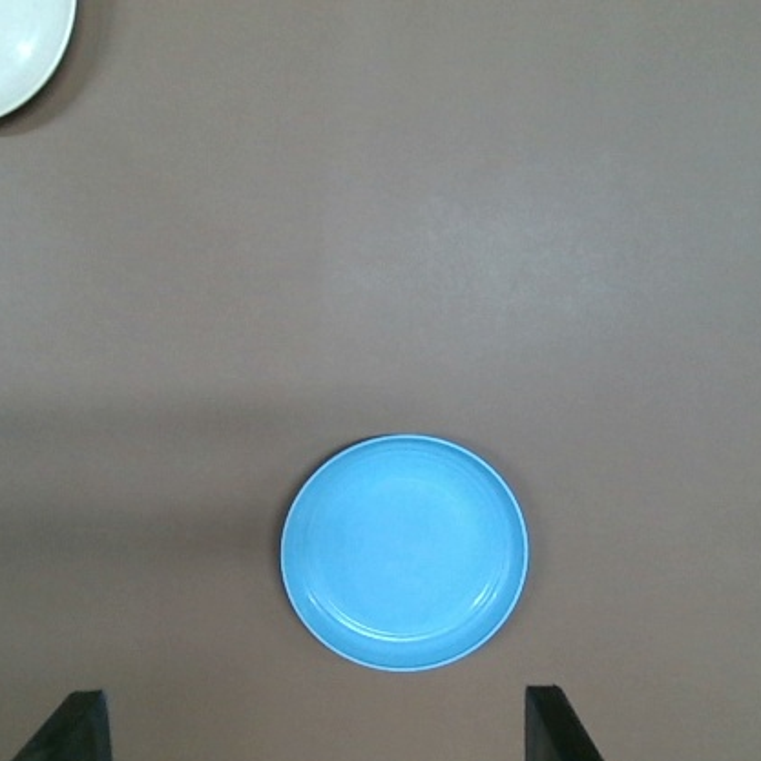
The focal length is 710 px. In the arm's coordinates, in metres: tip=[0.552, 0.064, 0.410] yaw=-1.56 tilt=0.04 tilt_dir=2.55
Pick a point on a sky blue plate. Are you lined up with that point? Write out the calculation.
Sky blue plate: pixel (404, 542)
Spot straight below the gripper: (359, 443)
Offset right in the image ≈ 0.036 m
Offset up in the image ≈ -0.086 m
Image right, in the arm's axes = (cos(yaw), sin(yaw)) = (cos(-1.56), sin(-1.56)) = (0.011, -1.000)
Image up, in the arm's axes = (-sin(yaw), cos(yaw)) = (1.000, 0.011)
Move = offset right × image right + offset up × image up = 0.036 × (0.011, -1.000) + (-0.086) × (1.000, 0.011) = (-0.086, -0.037) m
Goal = tip + move = (0.552, 0.064) + (-0.086, -0.037) = (0.466, 0.027) m
Distance to move = √((-0.086)² + (-0.037)²) = 0.094 m
Lined up (within 0.02 m)? 0.094 ≥ 0.02, so no
